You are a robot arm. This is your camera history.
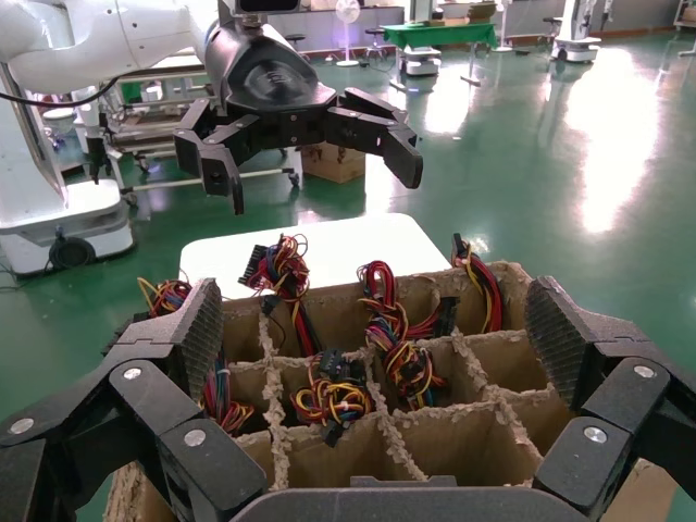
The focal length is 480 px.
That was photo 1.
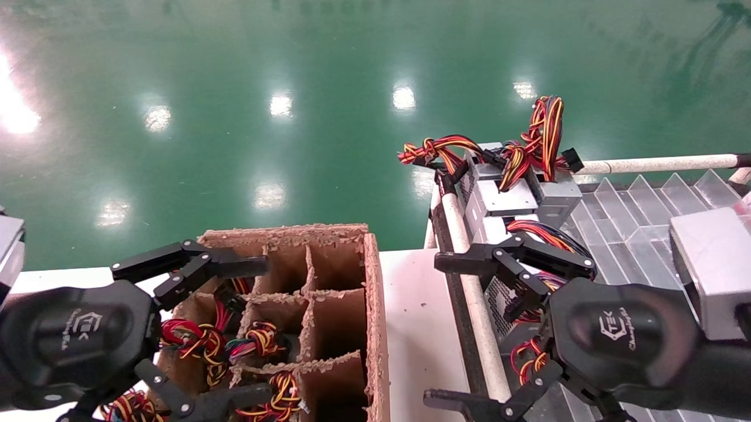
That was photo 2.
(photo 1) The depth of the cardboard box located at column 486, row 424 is 0.39 m.
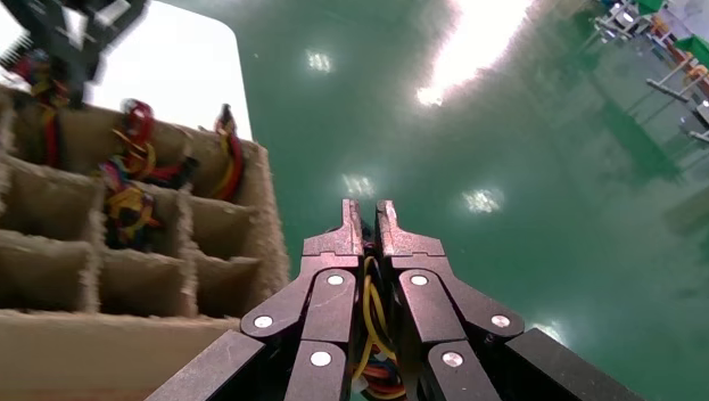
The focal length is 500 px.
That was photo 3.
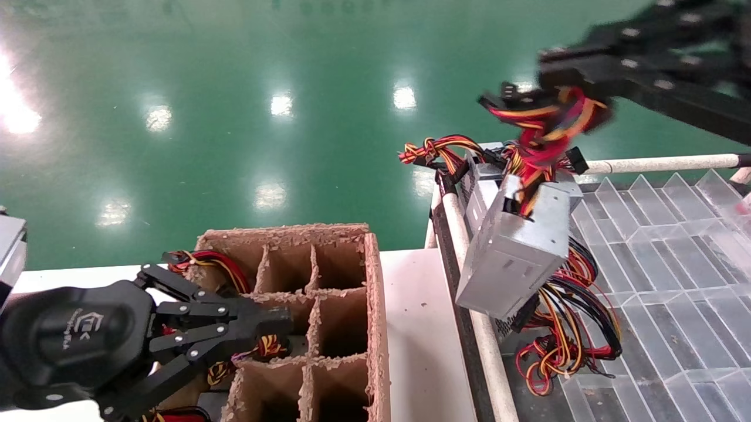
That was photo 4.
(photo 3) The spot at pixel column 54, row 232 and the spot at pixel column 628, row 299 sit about 3.24 m from each other.
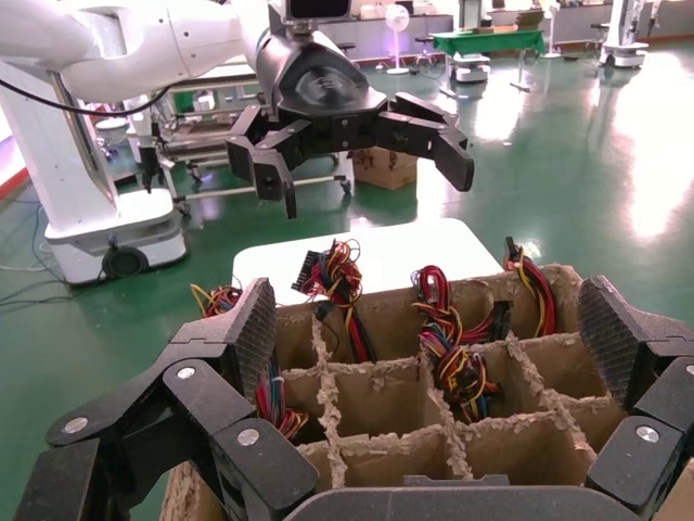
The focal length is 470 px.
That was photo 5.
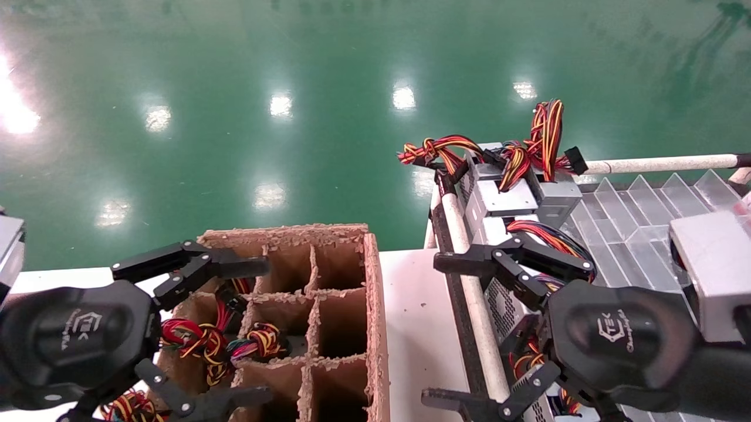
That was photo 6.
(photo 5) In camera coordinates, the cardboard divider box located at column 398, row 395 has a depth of 0.45 m.
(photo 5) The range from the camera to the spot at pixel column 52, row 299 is 2.48 m.
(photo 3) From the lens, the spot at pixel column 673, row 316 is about 3.21 m away.
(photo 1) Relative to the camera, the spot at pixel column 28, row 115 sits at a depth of 2.06 m.
